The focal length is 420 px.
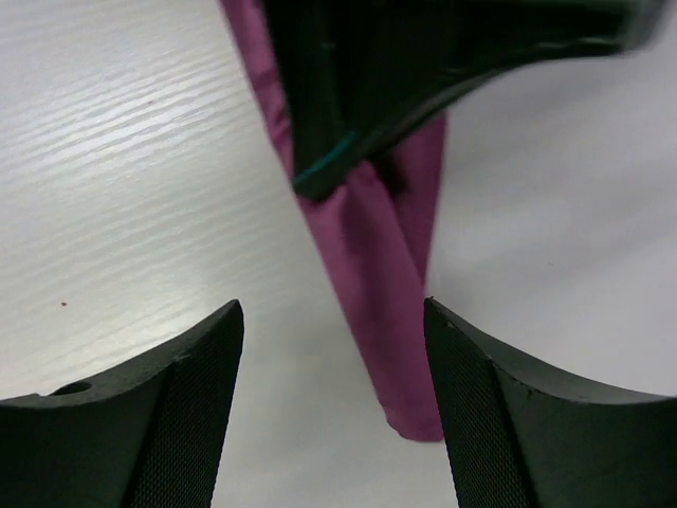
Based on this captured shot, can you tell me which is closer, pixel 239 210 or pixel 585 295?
pixel 239 210

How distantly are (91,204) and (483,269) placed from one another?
0.188 metres

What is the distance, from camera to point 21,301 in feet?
0.589

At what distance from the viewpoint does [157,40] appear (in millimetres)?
180

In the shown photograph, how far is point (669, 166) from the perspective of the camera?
0.223 metres

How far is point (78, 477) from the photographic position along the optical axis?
5.7cm

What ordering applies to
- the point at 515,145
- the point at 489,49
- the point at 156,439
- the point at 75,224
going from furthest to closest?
the point at 515,145, the point at 75,224, the point at 489,49, the point at 156,439

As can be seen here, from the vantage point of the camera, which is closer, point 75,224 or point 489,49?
point 489,49

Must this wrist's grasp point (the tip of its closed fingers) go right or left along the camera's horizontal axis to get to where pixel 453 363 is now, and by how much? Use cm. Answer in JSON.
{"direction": "right", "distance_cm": 3.4}

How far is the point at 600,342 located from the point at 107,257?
255mm

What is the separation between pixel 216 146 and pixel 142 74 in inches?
1.72

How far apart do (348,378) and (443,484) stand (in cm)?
7.9

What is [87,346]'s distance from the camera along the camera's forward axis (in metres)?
0.185

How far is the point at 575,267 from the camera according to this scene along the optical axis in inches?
8.61

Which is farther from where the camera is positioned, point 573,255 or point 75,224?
point 573,255

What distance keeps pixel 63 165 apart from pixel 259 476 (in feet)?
0.557

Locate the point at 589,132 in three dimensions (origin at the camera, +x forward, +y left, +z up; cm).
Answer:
(21.4, -13.3, 6.4)

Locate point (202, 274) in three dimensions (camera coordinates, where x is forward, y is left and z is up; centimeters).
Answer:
(19.0, 6.2, -0.9)

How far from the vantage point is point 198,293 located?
0.625 feet

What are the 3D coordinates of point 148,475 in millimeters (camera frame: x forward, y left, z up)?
(74, 34, -40)

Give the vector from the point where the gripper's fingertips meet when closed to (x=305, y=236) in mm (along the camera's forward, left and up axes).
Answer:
(47, 13, 29)

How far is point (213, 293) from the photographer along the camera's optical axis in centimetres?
19.2

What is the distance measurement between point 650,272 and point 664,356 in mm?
49

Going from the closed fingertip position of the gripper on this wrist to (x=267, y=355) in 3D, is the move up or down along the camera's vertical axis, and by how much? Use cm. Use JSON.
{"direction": "down", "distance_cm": 2.7}

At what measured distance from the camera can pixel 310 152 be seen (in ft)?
0.548

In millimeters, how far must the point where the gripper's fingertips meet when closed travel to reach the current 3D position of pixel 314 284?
51

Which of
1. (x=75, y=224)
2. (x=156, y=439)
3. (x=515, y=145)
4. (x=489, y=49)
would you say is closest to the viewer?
(x=156, y=439)
